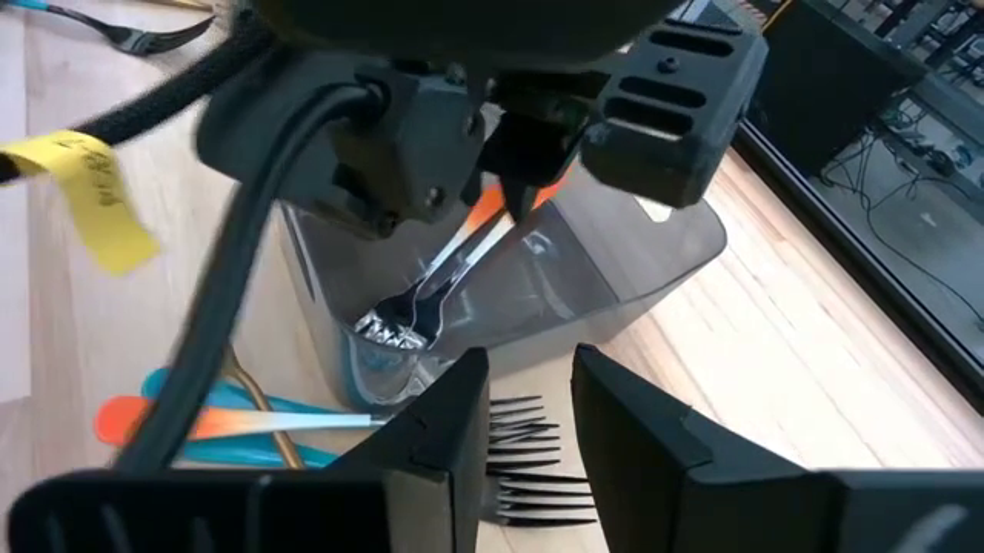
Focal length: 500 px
the blue handle at 243,450 target offset from the fingertips: left by 11 centimetres / down by 8 centimetres / forward by 6 centimetres
